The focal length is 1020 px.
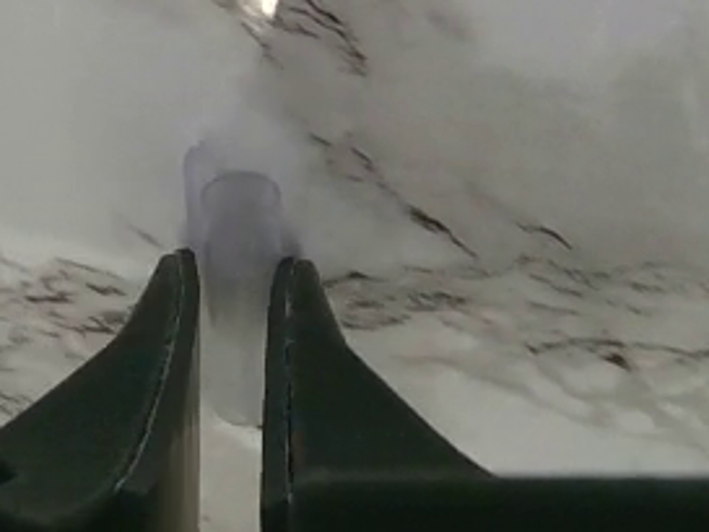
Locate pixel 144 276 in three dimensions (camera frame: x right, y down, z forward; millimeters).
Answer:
(-33, 1, 158)

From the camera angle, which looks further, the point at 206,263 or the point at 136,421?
the point at 206,263

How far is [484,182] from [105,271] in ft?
0.20

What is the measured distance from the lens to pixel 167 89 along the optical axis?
0.14 m

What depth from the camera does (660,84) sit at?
127 millimetres

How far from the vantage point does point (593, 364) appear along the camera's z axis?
156mm

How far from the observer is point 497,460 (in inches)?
6.73

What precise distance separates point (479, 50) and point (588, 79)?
0.046 ft

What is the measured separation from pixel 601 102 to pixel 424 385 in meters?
0.06

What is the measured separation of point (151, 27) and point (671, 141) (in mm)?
69

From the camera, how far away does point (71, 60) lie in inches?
5.36

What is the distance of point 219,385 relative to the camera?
0.17m

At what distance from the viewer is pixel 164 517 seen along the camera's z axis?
9.0cm

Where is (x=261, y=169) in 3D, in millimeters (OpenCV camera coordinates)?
(-13, -14, 143)

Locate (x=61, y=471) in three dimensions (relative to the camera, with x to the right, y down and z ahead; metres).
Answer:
(-0.021, 0.015, 0.074)

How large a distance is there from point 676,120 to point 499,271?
0.03 m

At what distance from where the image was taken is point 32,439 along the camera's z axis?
0.08 metres

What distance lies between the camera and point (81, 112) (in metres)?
0.14

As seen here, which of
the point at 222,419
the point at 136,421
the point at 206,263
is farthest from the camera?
the point at 222,419

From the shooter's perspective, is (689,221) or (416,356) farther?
(416,356)

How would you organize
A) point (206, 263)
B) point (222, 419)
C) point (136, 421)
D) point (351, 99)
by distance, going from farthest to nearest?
point (222, 419)
point (206, 263)
point (351, 99)
point (136, 421)

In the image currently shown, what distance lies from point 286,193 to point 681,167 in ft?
0.17
